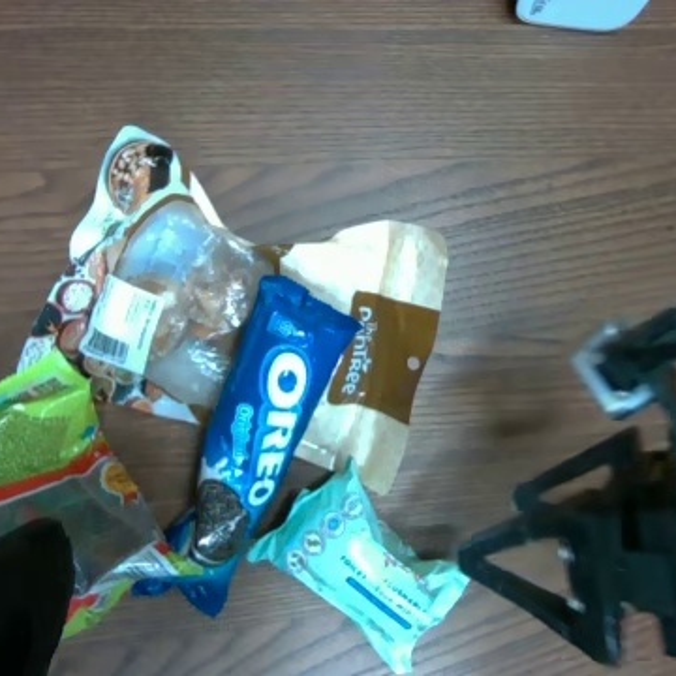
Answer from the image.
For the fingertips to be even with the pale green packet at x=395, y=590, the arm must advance 177 mm.
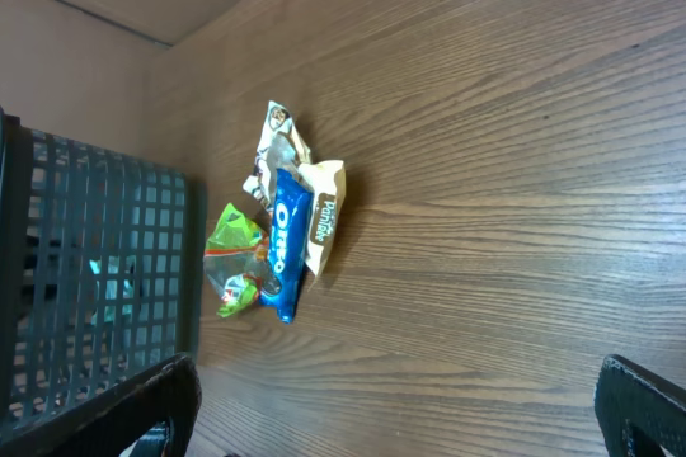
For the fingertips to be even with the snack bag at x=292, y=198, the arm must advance 368 mm.
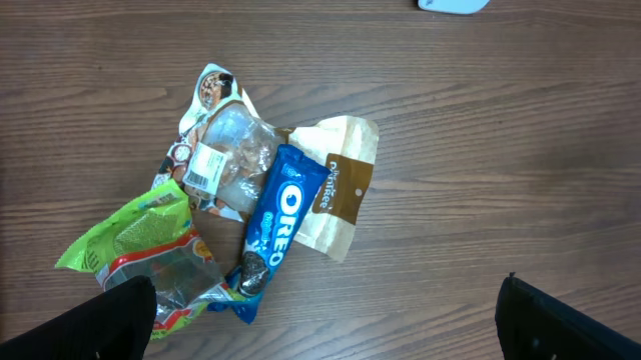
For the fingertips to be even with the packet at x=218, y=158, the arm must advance 237 mm.
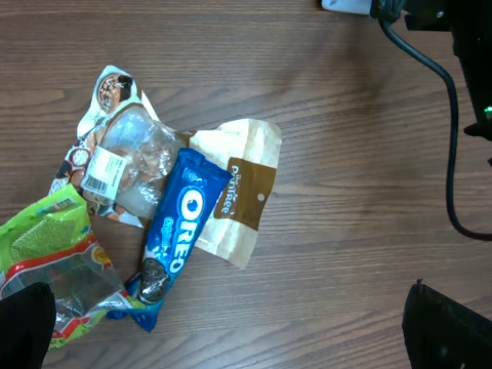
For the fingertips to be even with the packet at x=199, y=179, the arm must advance 217 mm.
